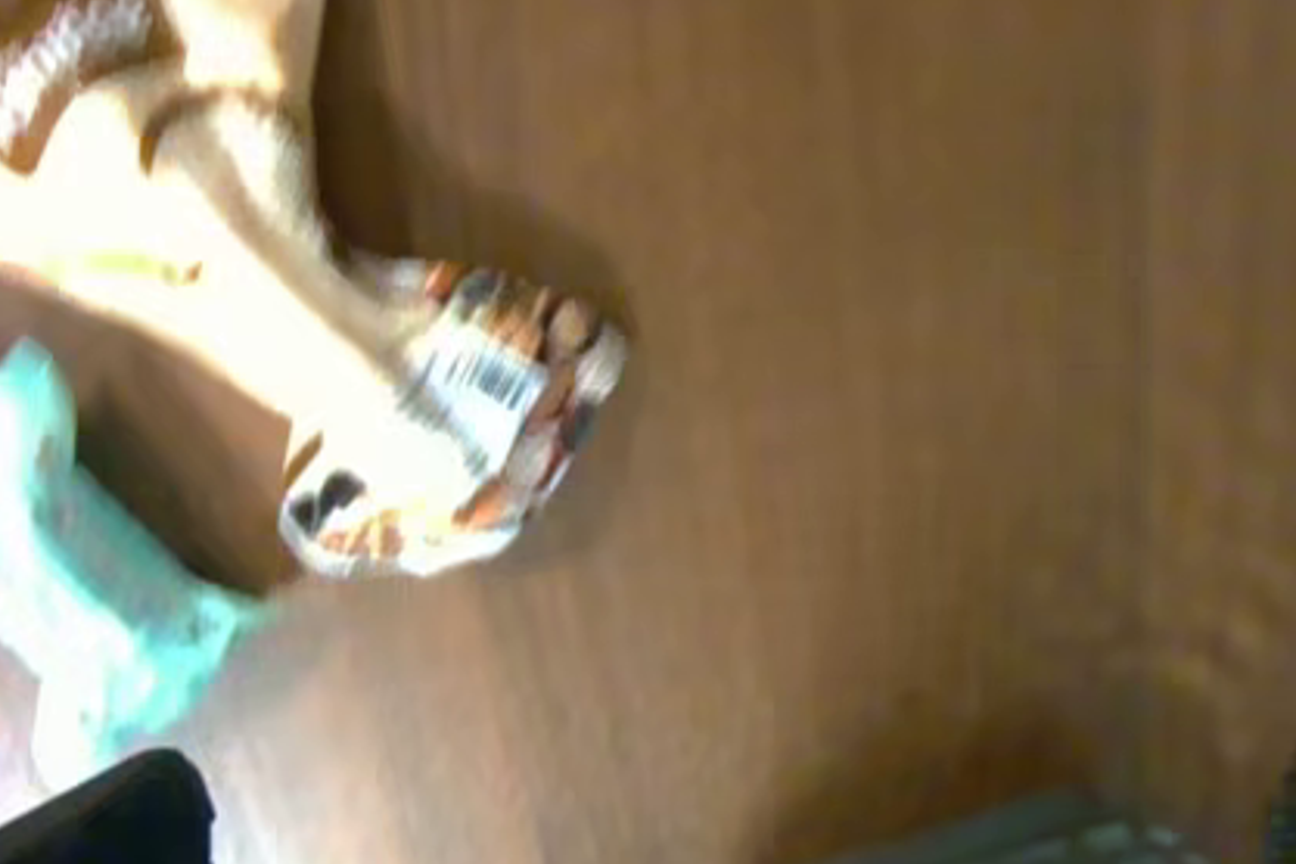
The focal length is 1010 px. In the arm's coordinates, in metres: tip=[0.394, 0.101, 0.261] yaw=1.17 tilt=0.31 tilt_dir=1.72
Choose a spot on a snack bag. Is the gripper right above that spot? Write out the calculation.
Snack bag: pixel (45, 119)
Where the gripper would land: (570, 333)
Error right in the image ~ -0.134 m
Error up in the image ~ 0.065 m
Image right, in the arm's axes = (cos(yaw), sin(yaw)) = (cos(1.17), sin(1.17)) = (0.390, 0.921)
Image up, in the arm's axes = (-sin(yaw), cos(yaw)) = (-0.921, 0.390)
Move = error right * image right + error up * image up = -0.134 * (0.390, 0.921) + 0.065 * (-0.921, 0.390) = (-0.112, -0.098) m
Goal = tip + move = (0.394, 0.101) + (-0.112, -0.098) = (0.282, 0.003) m
Length of the move = sqrt((-0.112)**2 + (-0.098)**2) = 0.149 m
Lined up (within 0.02 m)? 0.149 >= 0.02, so no
